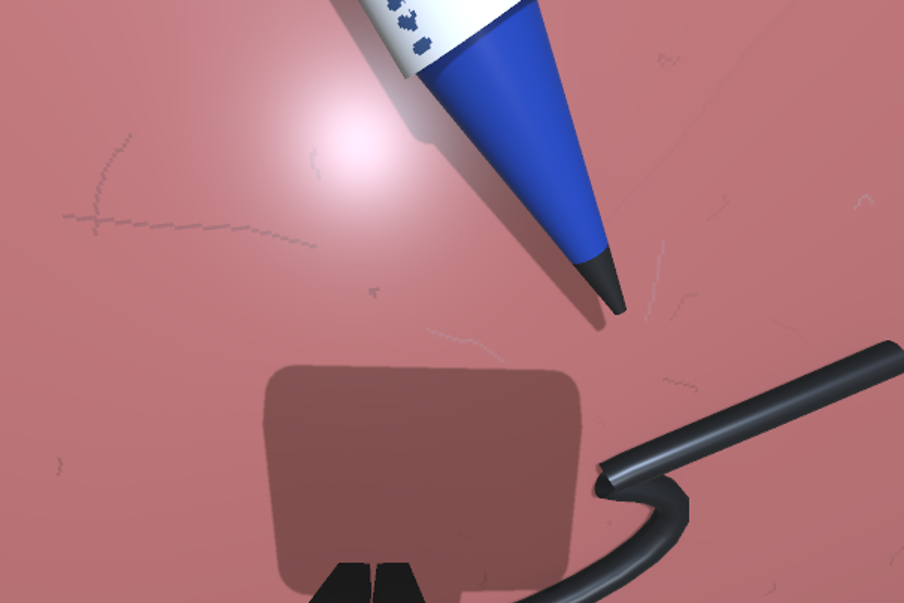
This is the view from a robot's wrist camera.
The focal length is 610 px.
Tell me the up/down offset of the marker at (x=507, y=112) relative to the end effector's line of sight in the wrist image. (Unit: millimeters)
70 mm up.
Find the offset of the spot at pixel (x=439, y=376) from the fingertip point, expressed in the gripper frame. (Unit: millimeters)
10 mm right, then 31 mm up, then 11 mm forward.
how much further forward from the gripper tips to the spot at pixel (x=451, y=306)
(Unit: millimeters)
10 mm.
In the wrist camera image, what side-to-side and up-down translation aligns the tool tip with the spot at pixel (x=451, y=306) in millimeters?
12 mm right, then 43 mm up.
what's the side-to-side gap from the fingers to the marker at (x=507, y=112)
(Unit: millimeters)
18 mm right.
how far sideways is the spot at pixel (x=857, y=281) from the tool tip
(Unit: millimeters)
79 mm right.
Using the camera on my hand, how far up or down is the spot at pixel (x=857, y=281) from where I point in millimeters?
45 mm up.
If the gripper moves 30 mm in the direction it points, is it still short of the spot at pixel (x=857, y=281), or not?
No.
